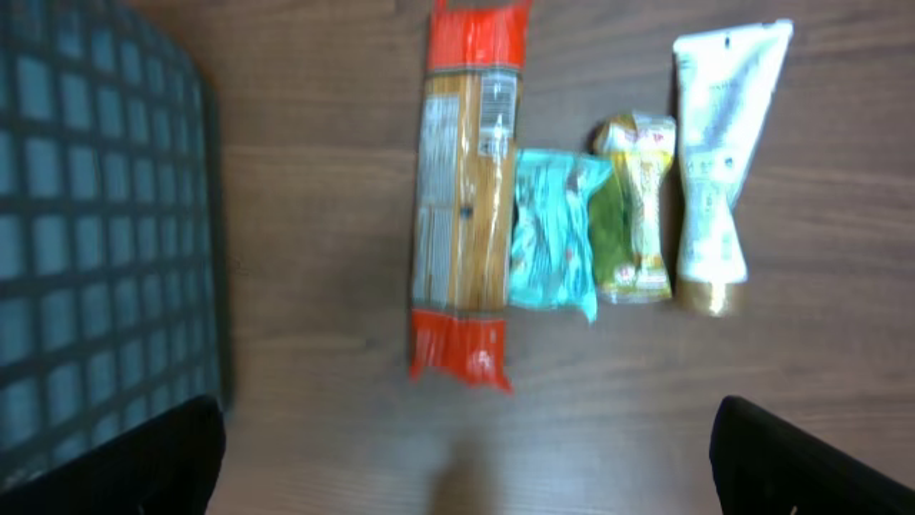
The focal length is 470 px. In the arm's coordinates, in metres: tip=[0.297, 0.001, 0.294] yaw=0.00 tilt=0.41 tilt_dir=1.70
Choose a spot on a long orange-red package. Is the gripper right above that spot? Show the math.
Long orange-red package: at (465, 180)
Going straight down, the gripper lands at: (477, 288)
Offset right in the image ~ -0.009 m
Offset up in the image ~ 0.080 m
Image right, in the arm's axes = (cos(yaw), sin(yaw)) = (cos(0.00), sin(0.00)) = (1.000, 0.000)
Image up, in the arm's axes = (-sin(yaw), cos(yaw)) = (0.000, 1.000)
Move = offset right * image right + offset up * image up = -0.009 * (1.000, 0.000) + 0.080 * (0.000, 1.000) = (-0.009, 0.080) m
New position = tip + move = (0.297, 0.001) + (-0.009, 0.080) = (0.288, 0.081) m
Distance to move = sqrt((-0.009)**2 + 0.080**2) = 0.081 m
Lined up (within 0.02 m)? 0.081 >= 0.02, so no
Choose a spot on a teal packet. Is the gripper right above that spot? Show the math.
Teal packet: at (561, 178)
Going straight down, the gripper lands at: (477, 288)
Offset right in the image ~ 0.062 m
Offset up in the image ~ 0.082 m
Image right, in the arm's axes = (cos(yaw), sin(yaw)) = (cos(0.00), sin(0.00)) = (1.000, 0.000)
Image up, in the arm's axes = (-sin(yaw), cos(yaw)) = (0.000, 1.000)
Move = offset right * image right + offset up * image up = 0.062 * (1.000, 0.000) + 0.082 * (0.000, 1.000) = (0.062, 0.082) m
New position = tip + move = (0.297, 0.001) + (0.062, 0.082) = (0.359, 0.083) m
Distance to move = sqrt(0.062**2 + 0.082**2) = 0.103 m
Lined up (within 0.02 m)? 0.103 >= 0.02, so no
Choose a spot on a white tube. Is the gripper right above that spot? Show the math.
White tube: at (732, 57)
Going straight down, the gripper lands at: (477, 288)
Offset right in the image ~ 0.188 m
Offset up in the image ~ 0.172 m
Image right, in the arm's axes = (cos(yaw), sin(yaw)) = (cos(0.00), sin(0.00)) = (1.000, 0.000)
Image up, in the arm's axes = (-sin(yaw), cos(yaw)) = (0.000, 1.000)
Move = offset right * image right + offset up * image up = 0.188 * (1.000, 0.000) + 0.172 * (0.000, 1.000) = (0.188, 0.172) m
New position = tip + move = (0.297, 0.001) + (0.188, 0.172) = (0.485, 0.173) m
Distance to move = sqrt(0.188**2 + 0.172**2) = 0.255 m
Lined up (within 0.02 m)? 0.255 >= 0.02, so no
